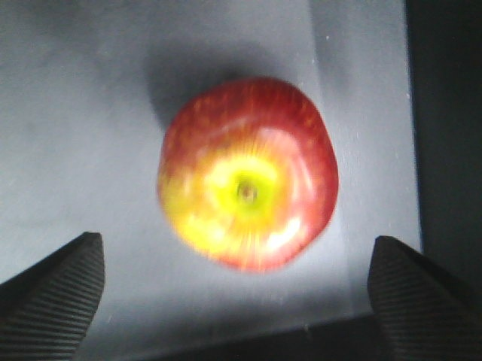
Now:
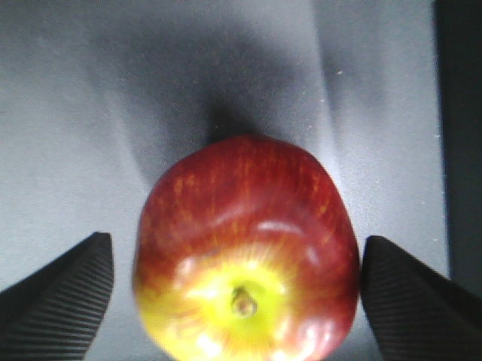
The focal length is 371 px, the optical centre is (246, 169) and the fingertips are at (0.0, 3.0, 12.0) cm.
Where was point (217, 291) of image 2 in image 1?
[227, 180]
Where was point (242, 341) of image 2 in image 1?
[245, 221]
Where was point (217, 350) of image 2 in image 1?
[226, 226]
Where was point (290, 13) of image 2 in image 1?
out of view
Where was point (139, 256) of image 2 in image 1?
[166, 158]
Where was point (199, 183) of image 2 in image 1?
[214, 100]
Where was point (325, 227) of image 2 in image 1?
[310, 134]
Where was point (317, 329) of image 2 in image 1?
[302, 213]
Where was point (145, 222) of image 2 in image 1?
[171, 132]
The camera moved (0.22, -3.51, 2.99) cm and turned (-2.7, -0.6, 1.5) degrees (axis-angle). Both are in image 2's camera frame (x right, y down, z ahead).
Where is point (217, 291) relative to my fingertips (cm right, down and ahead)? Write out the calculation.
In image 1: (227, 180)
Lens distortion: small
With the camera's turn undone = (227, 180) rotated by (2.7, 0.6, -1.5) degrees = (231, 163)
Shift in y = 163 - 291 = -128 px
Pixels from centre = 163 - 169 = -6 px
Depth = (focal length * move down - pixels from centre * move ahead) / shift = (371 * (-3.51) - (-6) * 2.99) / (-128) = (-1302.21 - (-17.94)) / (-128) = -1284.27 / (-128) = 10.0 cm
Right of the camera = (x - centre x) * depth / focal length = (217 - 246) * 10.0 / 371 = -0.8 cm
Down from the camera = (y - centre y) * depth / focal length = (291 - 169) * 10.0 / 371 = 3.3 cm
Offset = (right, down, depth) - fingertips = (-0.8, 3.3, 10.0) - (0.0, 3.0, 12.0) = (-0.8, 0.3, -2.0) cm
If I closed now, would that point be between the fingertips? yes
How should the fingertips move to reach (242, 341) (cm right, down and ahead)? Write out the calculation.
In image 1: (245, 221)
Lens distortion: small
With the camera's turn undone = (245, 221) rotated by (2.7, 0.6, -1.5) degrees = (250, 203)
Shift in y = 203 - 341 = -138 px
Pixels from centre = 203 - 169 = 34 px
Depth = (focal length * move down - pixels from centre * move ahead) / shift = (371 * (-3.51) - 34 * 2.99) / (-138) = (-1302.21 - 101.66) / (-138) = -1403.87 / (-138) = 10.2 cm
Right of the camera = (x - centre x) * depth / focal length = (242 - 246) * 10.2 / 371 = -0.1 cm
Down from the camera = (y - centre y) * depth / focal length = (341 - 169) * 10.2 / 371 = 4.7 cm
Offset = (right, down, depth) - fingertips = (-0.1, 4.7, 10.2) - (0.0, 3.0, 12.0) = (-0.1, 1.7, -1.8) cm
If I closed now, would that point be between the fingertips? yes
